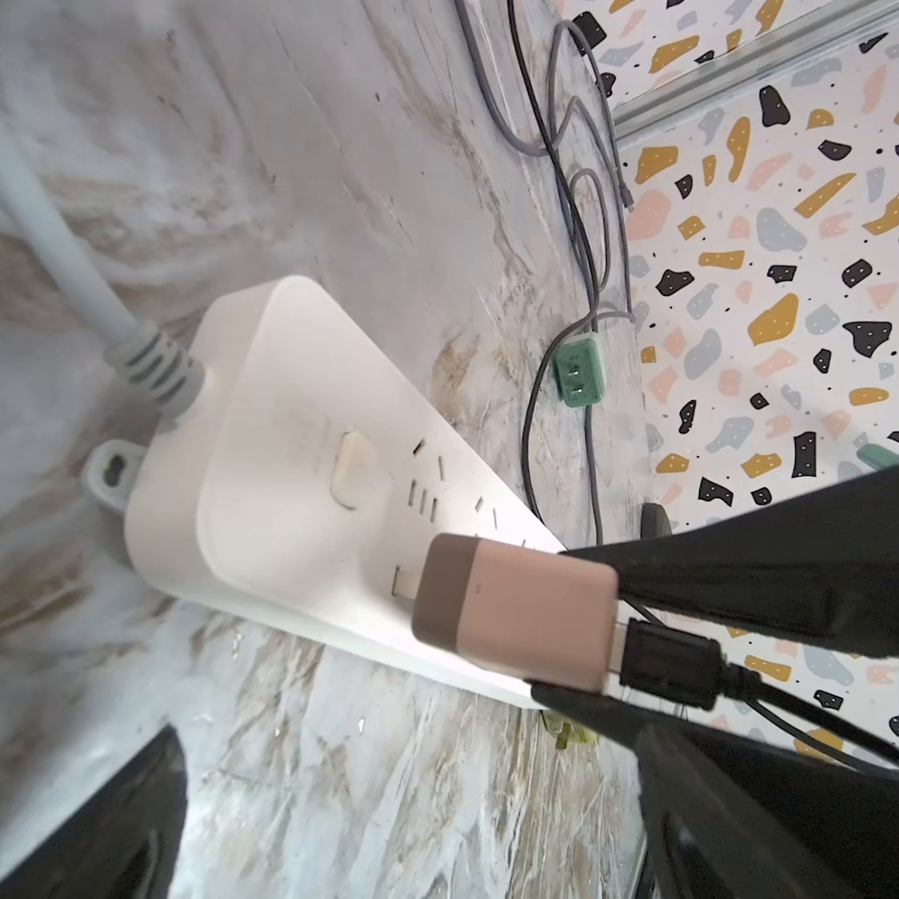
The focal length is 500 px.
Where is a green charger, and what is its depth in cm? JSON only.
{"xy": [576, 357], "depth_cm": 34.7}
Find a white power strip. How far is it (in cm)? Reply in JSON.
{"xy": [301, 485], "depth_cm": 11.2}
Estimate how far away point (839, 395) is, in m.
0.60
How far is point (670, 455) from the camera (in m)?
0.70
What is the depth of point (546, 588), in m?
0.11
